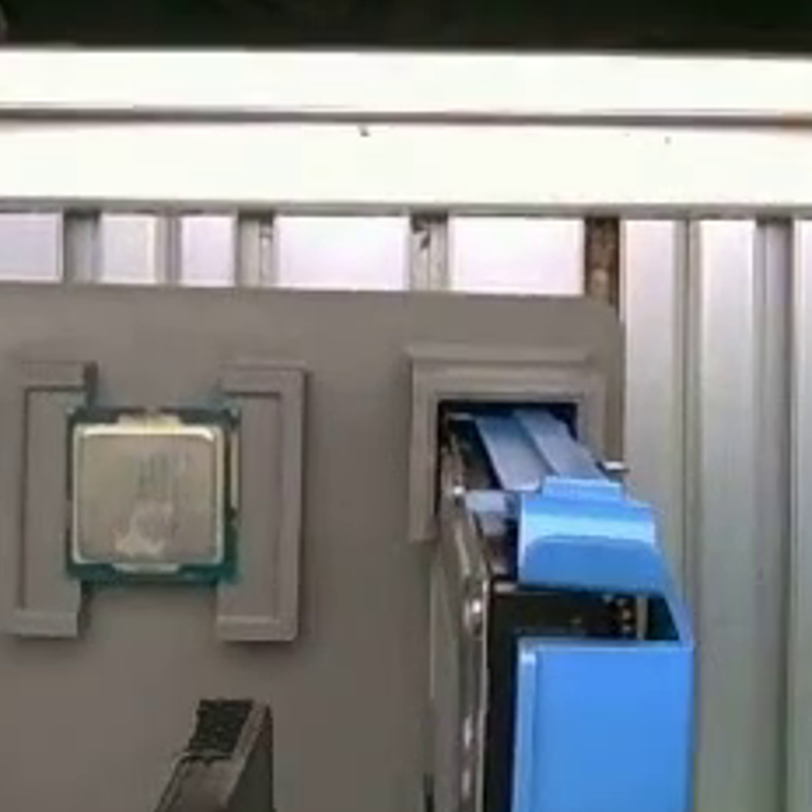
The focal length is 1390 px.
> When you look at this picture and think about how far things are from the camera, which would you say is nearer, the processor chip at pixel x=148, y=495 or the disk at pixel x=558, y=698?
The disk
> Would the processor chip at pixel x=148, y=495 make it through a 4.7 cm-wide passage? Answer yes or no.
Yes
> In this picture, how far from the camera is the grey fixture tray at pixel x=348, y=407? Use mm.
309 mm
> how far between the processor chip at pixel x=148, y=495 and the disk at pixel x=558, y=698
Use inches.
6.2 in
